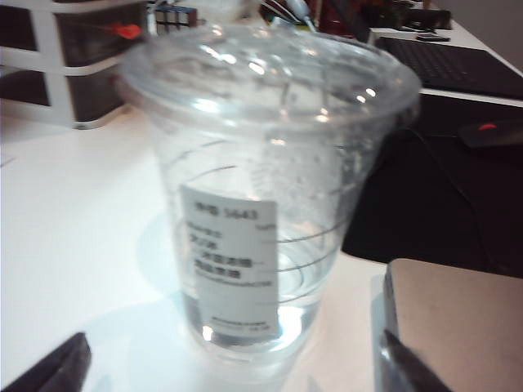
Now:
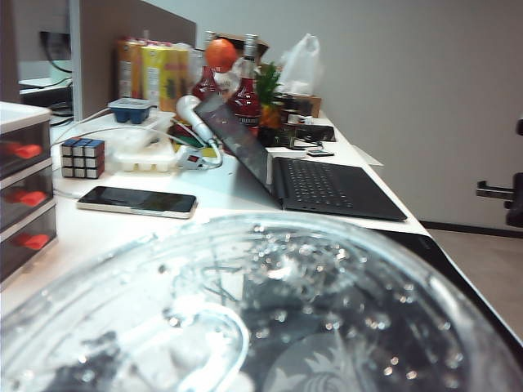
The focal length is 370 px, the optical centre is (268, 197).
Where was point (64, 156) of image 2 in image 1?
[158, 23]
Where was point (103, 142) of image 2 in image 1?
[195, 10]
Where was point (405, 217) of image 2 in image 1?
out of view
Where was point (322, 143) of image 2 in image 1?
[434, 30]
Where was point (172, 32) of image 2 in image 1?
out of view
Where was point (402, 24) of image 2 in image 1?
out of view
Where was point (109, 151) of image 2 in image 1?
[202, 21]
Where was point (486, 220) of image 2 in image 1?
out of view
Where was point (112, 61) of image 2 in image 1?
out of view
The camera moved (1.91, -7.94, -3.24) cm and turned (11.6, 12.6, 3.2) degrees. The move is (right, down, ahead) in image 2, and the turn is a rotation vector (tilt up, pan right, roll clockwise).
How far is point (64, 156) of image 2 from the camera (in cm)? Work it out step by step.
Match in image 1: (158, 23)
Lens distortion: small
With the camera's turn undone = (158, 23) rotated by (-11.6, -12.6, -3.2) degrees = (65, 105)
Disparity in y = 105 - 156 = -51 px
Pixels from centre = 105 - 197 = -92 px
Depth = (focal length * move down - pixels from centre * move ahead) / disparity = (370 * (-7.94) - (-92) * (-3.24)) / (-51) = (-2937.8 - 298.08) / (-51) = -3235.88 / (-51) = 63.4 cm
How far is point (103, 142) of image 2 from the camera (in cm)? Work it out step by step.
Match in image 1: (195, 10)
Lens distortion: small
With the camera's turn undone = (195, 10) rotated by (-11.6, -12.6, -3.2) degrees = (106, 93)
Disparity in y = 93 - 142 = -49 px
Pixels from centre = 93 - 197 = -104 px
Depth = (focal length * move down - pixels from centre * move ahead) / disparity = (370 * (-7.94) - (-104) * (-3.24)) / (-49) = (-2937.8 - 336.96) / (-49) = -3274.76 / (-49) = 66.8 cm
